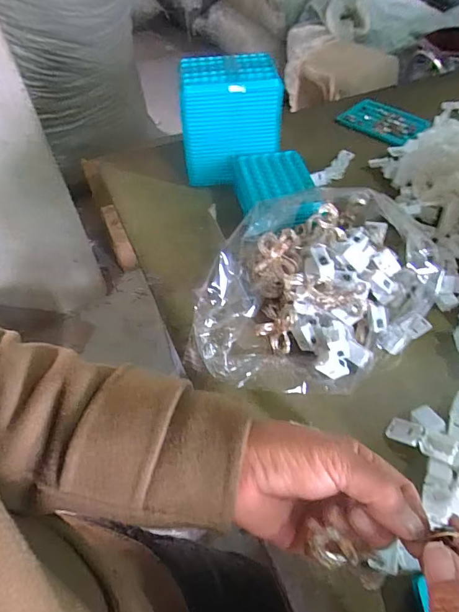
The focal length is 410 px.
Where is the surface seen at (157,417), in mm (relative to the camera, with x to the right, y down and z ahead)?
(-44, 68, 251)

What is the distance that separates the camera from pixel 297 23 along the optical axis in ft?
5.52

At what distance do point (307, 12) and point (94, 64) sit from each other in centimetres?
92.7

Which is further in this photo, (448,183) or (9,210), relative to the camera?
(9,210)

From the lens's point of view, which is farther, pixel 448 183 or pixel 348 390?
pixel 448 183

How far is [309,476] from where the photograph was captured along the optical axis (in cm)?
22.9

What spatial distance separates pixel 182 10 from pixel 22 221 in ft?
6.20

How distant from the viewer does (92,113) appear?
1400 millimetres

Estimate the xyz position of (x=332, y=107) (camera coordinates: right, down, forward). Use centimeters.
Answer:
(18.1, -34.9, 72.6)

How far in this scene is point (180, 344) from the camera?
1.424 feet

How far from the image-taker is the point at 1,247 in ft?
3.52

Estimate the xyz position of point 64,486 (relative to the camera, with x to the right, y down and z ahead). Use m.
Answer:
(-0.100, 0.109, 0.248)

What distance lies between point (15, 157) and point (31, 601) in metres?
1.00

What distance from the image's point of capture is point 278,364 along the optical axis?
1.360 ft

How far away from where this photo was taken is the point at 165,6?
90.46 inches

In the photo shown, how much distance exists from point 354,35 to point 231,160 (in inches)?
54.05

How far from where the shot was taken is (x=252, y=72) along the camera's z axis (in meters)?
0.50

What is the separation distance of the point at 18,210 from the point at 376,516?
3.424ft

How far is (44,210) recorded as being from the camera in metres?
1.04

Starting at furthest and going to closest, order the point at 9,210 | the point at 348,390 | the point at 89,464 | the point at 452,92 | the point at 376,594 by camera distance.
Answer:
the point at 9,210
the point at 452,92
the point at 348,390
the point at 376,594
the point at 89,464

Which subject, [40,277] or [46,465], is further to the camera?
[40,277]

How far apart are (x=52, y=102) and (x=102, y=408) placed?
1293 mm

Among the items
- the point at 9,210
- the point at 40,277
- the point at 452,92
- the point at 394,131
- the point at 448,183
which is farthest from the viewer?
the point at 40,277
